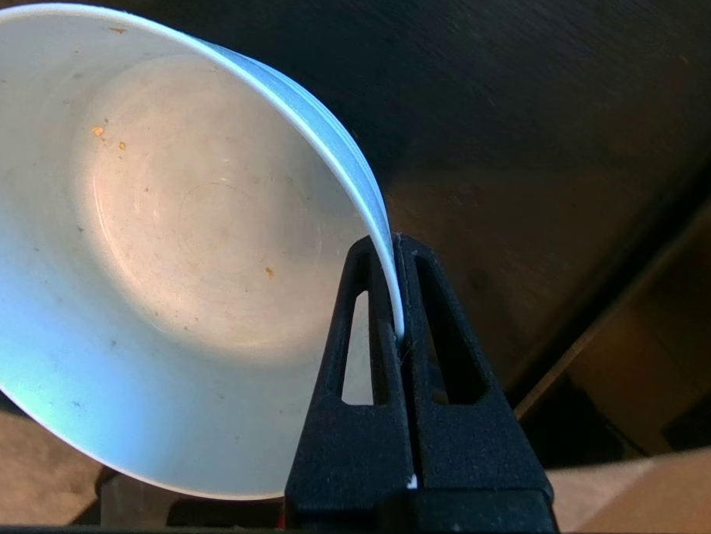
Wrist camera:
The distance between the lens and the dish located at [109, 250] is 16.2 centimetres.
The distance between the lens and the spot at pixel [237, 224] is 16.0 centimetres.
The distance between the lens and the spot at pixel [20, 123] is 12.8 centimetres.
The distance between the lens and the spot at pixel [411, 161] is 18.2 centimetres.
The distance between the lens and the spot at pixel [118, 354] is 15.9 centimetres.
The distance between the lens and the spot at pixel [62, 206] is 15.0 centimetres.
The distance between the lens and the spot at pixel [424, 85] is 17.1 centimetres.
